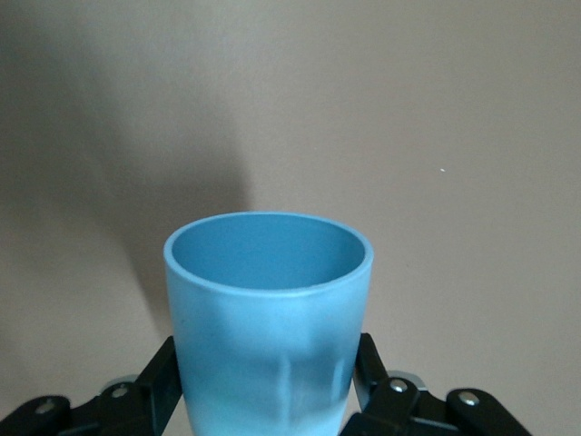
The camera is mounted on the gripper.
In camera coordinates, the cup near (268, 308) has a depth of 119 millimetres.
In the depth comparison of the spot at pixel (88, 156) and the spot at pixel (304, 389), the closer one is the spot at pixel (304, 389).
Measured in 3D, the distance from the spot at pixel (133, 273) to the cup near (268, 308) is 126 millimetres.
